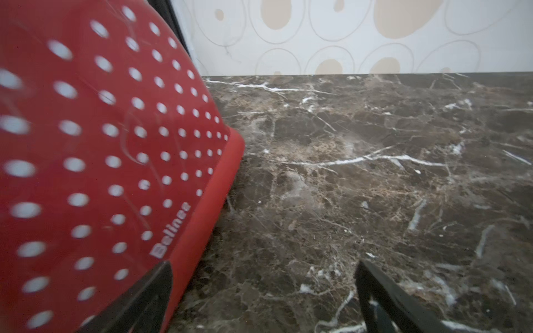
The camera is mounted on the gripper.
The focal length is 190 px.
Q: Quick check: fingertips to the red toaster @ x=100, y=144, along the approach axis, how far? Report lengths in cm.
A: 3.5 centimetres.
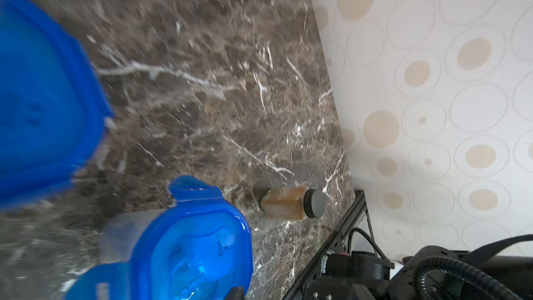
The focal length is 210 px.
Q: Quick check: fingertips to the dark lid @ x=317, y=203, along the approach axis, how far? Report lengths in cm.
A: 20.7 centimetres.
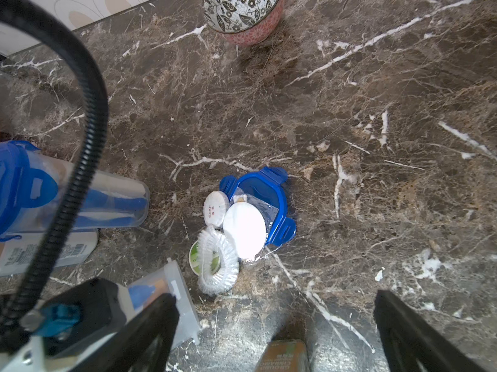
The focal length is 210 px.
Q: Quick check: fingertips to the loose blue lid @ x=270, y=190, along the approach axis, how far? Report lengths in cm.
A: 15.2 centimetres.
